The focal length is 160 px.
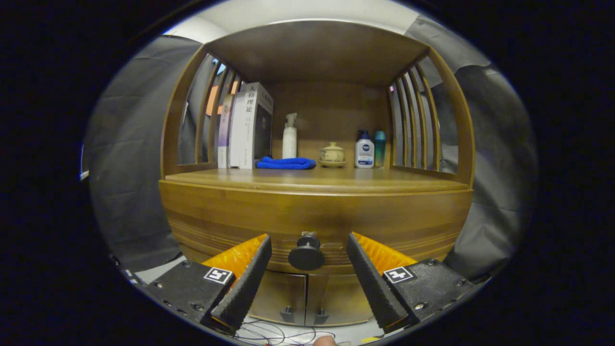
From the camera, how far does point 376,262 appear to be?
88mm

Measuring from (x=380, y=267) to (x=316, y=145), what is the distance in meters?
0.468

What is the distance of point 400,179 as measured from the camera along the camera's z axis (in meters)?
0.227

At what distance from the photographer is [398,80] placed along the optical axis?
0.354 m

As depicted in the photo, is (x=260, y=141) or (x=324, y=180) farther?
(x=260, y=141)

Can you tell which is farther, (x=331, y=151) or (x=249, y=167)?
(x=331, y=151)

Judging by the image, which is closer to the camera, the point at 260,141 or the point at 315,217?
the point at 315,217

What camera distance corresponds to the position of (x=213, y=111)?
31.2 cm

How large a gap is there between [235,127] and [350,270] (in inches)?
16.66

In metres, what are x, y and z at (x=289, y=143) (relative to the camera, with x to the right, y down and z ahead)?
(-0.068, -0.112, 0.461)

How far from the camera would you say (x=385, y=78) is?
38.0cm

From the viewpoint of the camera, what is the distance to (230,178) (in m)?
0.203

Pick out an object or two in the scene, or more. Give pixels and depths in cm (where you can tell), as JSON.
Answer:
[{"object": "spray bottle", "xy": [289, 137], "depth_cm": 46.1}, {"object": "blue cloth", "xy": [286, 164], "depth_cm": 37.1}, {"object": "countertop", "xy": [317, 180]}, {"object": "drawer", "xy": [315, 218], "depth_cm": 16.0}, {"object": "knob", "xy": [306, 256], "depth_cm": 12.3}, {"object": "small lidded pot", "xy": [332, 155], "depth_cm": 42.7}]

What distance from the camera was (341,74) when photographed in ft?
1.327

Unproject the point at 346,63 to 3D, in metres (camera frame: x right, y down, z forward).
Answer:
(0.103, -0.381, 0.327)

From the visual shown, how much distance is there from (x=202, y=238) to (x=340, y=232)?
0.208 meters

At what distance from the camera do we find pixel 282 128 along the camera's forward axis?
50.5 centimetres

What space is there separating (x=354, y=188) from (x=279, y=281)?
7.48 inches
